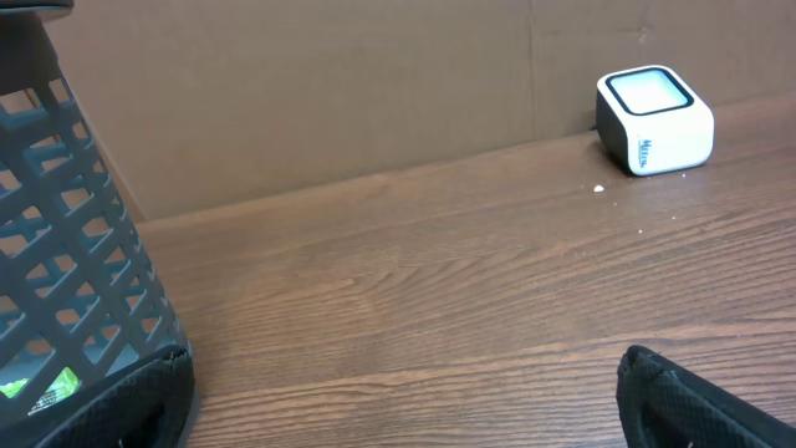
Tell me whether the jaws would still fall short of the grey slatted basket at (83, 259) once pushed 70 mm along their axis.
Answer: Yes
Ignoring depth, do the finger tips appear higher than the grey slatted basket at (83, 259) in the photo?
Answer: No
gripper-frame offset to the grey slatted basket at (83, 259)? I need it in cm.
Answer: 17.5 cm to the left, then 4.2 cm down, then 12.0 cm forward
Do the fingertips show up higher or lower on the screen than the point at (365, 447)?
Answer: Higher
